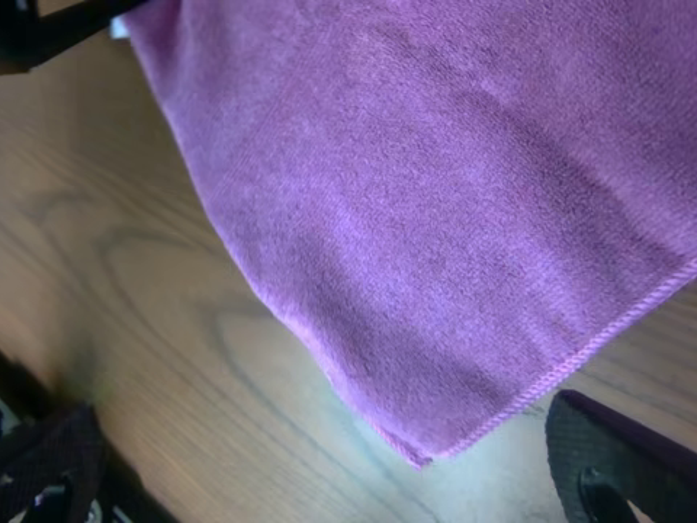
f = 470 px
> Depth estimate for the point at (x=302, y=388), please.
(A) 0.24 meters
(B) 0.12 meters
A
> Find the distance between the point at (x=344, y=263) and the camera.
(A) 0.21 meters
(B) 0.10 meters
A
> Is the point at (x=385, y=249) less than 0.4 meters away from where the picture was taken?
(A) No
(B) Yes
B
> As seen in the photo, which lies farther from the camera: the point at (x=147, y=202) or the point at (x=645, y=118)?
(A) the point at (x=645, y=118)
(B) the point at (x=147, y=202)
B
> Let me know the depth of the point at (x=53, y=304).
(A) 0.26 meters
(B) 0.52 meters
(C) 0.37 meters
C
